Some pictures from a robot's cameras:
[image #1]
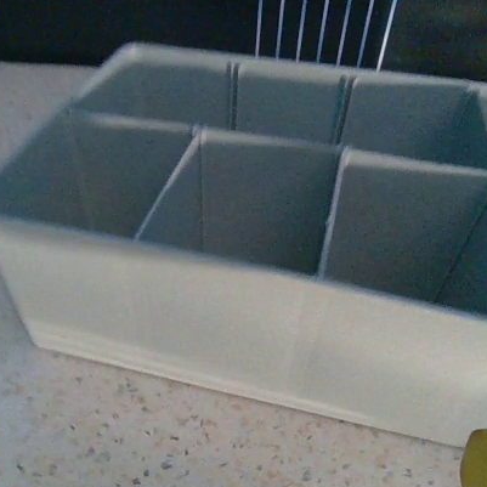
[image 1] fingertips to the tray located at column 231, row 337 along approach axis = 8 cm
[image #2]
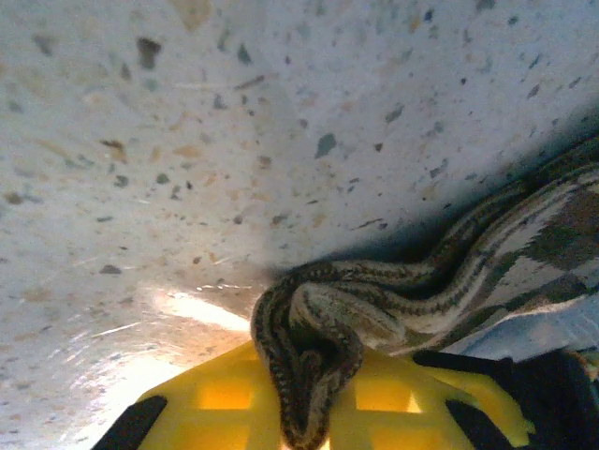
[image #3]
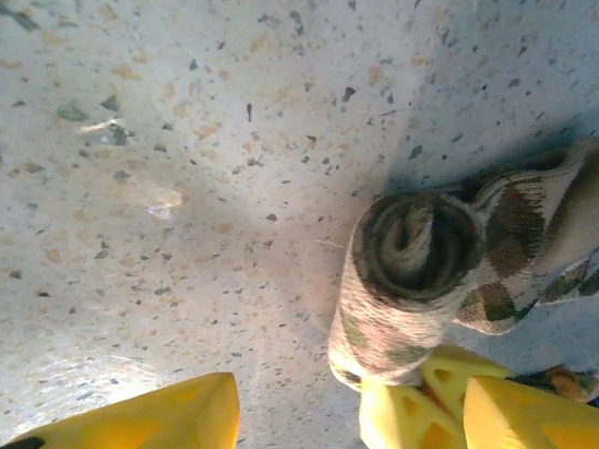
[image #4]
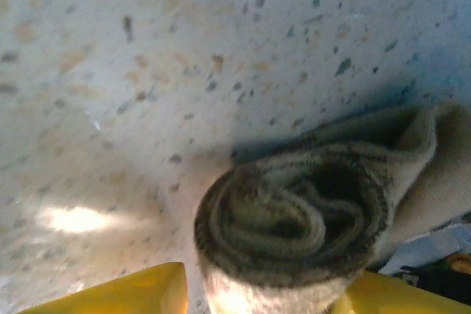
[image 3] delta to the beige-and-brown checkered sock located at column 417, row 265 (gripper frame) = Right: 2 cm, up: 2 cm, forward: 2 cm
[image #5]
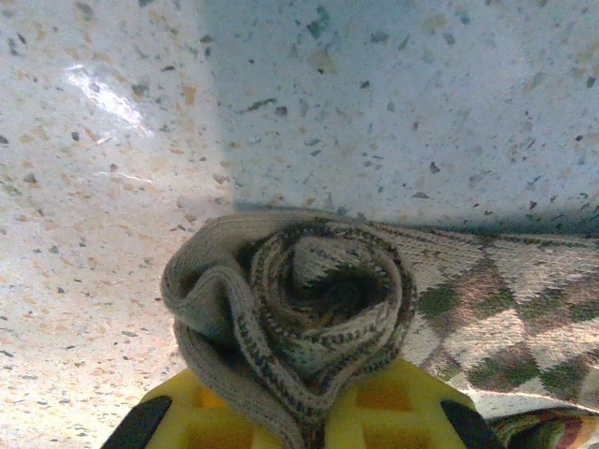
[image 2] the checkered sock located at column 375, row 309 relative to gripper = Right: 2 cm, up: 2 cm, back: 0 cm
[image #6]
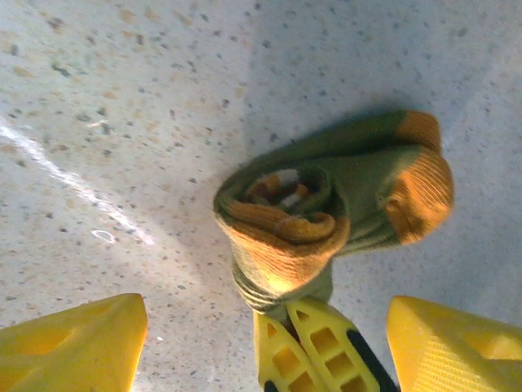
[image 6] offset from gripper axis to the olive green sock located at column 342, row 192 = Right: 4 cm, up: 1 cm
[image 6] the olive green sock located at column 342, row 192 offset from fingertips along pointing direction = 7 cm
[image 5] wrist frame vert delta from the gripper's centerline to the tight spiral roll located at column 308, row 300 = Up: 2 cm
